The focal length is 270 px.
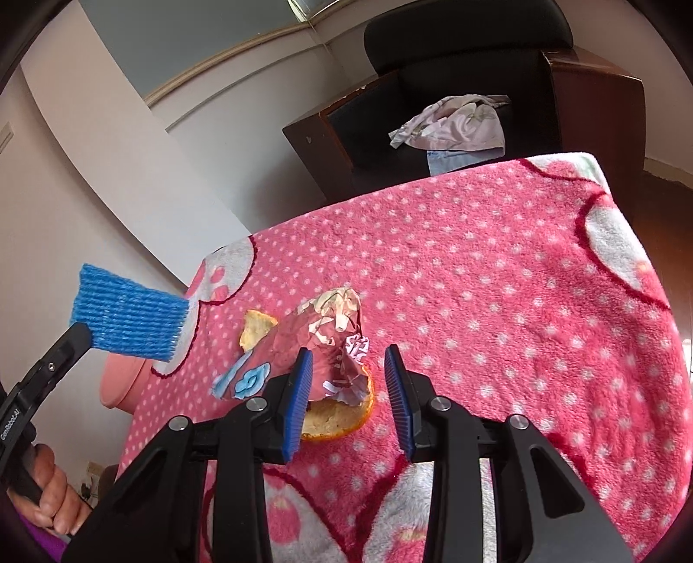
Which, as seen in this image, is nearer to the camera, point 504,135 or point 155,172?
point 504,135

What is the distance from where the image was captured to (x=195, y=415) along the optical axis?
196mm

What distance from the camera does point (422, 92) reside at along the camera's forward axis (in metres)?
0.76

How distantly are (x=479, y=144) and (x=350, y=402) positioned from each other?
0.57 metres

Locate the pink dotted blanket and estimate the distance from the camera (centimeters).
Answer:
[498, 277], 14.8 centimeters

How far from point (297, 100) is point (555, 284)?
132.9 cm

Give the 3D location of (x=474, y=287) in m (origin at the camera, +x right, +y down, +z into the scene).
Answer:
(0.078, 0.001, 0.154)

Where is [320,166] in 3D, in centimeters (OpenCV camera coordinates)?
(-8.6, -36.5, 76.0)

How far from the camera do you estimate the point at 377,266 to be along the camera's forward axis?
204mm

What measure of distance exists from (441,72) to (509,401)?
3.306 feet

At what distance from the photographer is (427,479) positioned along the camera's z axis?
99mm

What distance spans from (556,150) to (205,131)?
3.697 ft

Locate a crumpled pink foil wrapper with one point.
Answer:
(323, 347)

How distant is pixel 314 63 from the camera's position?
3.327 ft

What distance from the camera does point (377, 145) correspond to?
70.8 centimetres

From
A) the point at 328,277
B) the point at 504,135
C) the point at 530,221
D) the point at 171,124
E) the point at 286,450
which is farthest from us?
the point at 171,124

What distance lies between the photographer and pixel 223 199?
0.96 m

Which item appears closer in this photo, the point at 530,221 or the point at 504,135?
the point at 530,221

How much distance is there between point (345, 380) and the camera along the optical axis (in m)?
0.13
